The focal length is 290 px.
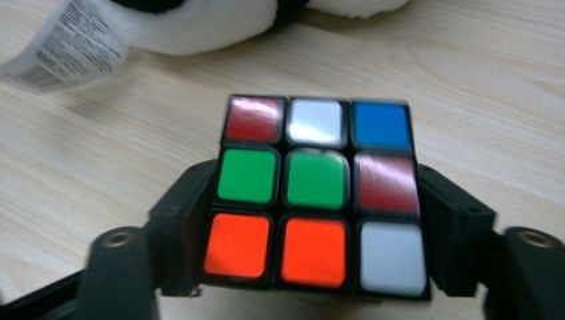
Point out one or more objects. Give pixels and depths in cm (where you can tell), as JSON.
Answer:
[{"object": "puzzle cube", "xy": [317, 194]}, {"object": "table", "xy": [500, 80], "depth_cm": 16.3}]

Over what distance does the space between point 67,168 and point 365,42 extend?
0.182 m

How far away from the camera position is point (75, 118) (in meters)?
0.160

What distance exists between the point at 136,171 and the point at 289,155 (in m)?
0.102

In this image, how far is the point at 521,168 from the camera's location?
14.0 centimetres

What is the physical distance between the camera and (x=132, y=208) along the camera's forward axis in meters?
0.136

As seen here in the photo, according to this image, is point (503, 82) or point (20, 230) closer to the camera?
point (20, 230)

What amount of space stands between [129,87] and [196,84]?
0.039m

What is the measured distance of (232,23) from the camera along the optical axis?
136 mm

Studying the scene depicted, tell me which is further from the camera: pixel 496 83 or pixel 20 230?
pixel 496 83

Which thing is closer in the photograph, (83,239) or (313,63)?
(83,239)

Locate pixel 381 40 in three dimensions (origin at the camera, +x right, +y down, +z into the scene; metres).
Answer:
(0.062, -0.074, 0.179)

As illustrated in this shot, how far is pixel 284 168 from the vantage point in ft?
0.245

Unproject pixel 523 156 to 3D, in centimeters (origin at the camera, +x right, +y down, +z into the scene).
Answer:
(11.9, -0.1, 14.2)

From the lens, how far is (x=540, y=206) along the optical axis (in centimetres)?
13.1

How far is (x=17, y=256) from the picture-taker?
5.04 inches

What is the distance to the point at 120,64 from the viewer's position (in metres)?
0.167

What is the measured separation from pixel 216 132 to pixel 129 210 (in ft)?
0.184
